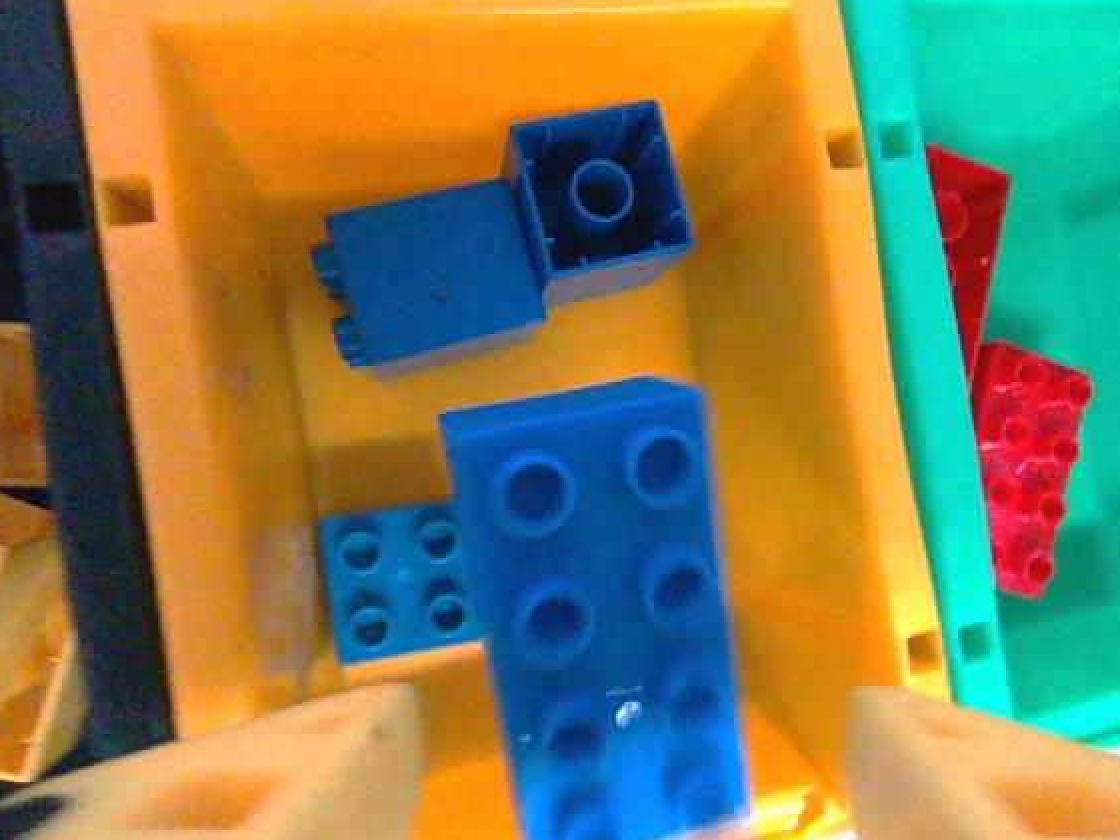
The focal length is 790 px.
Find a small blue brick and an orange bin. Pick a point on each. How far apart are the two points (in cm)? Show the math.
Small blue brick: pixel (585, 491), depth ≈ 10.0 cm
Orange bin: pixel (265, 95), depth ≈ 13.3 cm
Difference across the image ≈ 8.6 cm
Depth difference = 13.3 − 10.0 = 3.3 cm
Total distance = √(difference across the image² + depth difference²) = √(8.6² + 3.3²) = 9.2 cm
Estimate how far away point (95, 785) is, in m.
0.07
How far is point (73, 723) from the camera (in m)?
0.16
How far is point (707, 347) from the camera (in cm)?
19.7
